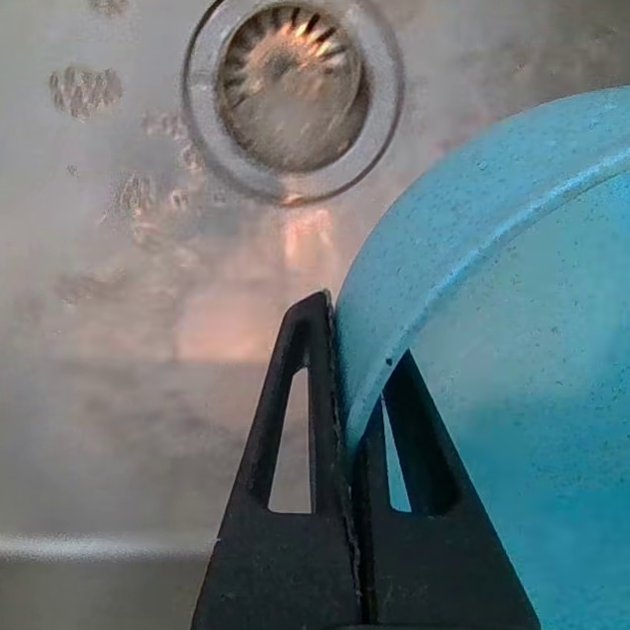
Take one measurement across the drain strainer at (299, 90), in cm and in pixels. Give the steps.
Real size ≈ 12.2 cm
Endpoints: (185, 90), (400, 90)
Size in the image = 400 - 185 = 215 px
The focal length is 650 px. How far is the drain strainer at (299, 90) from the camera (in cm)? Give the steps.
Distance = focal length × real size / size in the image = 650 × 12.2 / 215 = 36.9 cm
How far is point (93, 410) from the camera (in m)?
0.373
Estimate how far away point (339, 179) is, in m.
0.378
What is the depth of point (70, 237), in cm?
35.0
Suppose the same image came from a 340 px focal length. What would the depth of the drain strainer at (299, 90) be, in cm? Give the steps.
Distance = focal length × real size / size in the image = 340 × 12.2 / 215 = 19.3 cm
